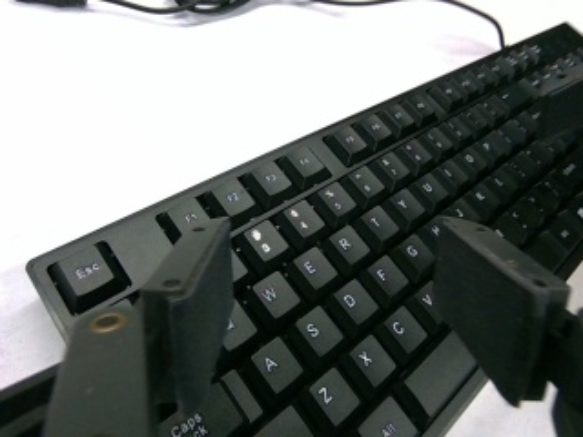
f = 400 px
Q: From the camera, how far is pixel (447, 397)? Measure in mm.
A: 139mm
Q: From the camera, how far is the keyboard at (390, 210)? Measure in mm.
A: 176mm
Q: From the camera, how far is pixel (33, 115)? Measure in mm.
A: 180mm
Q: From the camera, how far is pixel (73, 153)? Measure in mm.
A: 174mm
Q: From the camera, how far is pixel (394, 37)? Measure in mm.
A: 289mm
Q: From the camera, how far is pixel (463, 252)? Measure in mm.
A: 89mm
